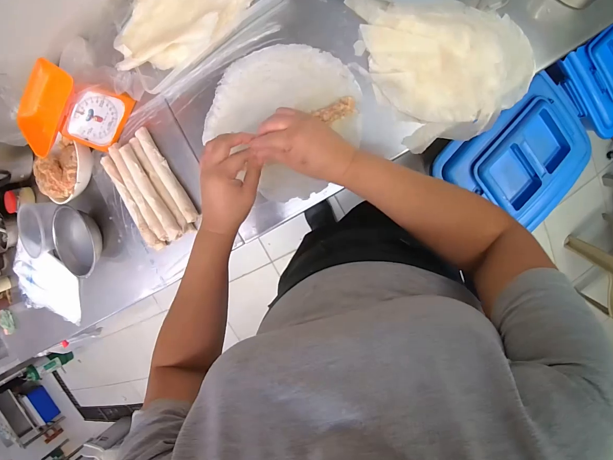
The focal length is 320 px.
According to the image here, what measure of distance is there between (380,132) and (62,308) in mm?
935

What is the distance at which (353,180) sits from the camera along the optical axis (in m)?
0.375

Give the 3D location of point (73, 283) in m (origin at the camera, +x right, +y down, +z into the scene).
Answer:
(-0.610, 0.156, 0.680)

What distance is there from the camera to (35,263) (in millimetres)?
678

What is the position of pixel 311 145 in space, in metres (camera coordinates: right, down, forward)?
(0.006, -0.096, 0.362)

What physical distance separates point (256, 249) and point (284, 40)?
1.130 m

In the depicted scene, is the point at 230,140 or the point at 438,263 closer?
the point at 438,263

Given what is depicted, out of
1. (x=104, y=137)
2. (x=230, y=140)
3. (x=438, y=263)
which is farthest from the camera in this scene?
(x=104, y=137)

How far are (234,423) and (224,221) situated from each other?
0.256 metres

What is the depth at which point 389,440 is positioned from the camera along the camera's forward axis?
0.157m

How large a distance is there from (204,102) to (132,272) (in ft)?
1.296

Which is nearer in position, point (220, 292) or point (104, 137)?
point (220, 292)

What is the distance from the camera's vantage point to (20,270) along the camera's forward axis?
68.8cm

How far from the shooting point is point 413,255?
1.194 feet

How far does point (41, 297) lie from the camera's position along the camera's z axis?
711mm

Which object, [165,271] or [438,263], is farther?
[165,271]

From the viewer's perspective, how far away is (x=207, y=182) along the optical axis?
1.268 ft

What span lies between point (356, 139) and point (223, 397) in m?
0.384

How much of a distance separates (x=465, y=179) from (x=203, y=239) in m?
0.587

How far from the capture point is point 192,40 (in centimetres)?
42.4

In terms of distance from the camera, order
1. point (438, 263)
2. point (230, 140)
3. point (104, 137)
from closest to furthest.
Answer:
1. point (438, 263)
2. point (230, 140)
3. point (104, 137)

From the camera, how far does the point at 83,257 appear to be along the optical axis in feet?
1.841

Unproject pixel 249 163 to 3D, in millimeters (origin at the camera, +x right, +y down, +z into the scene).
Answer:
(-72, -86, 405)
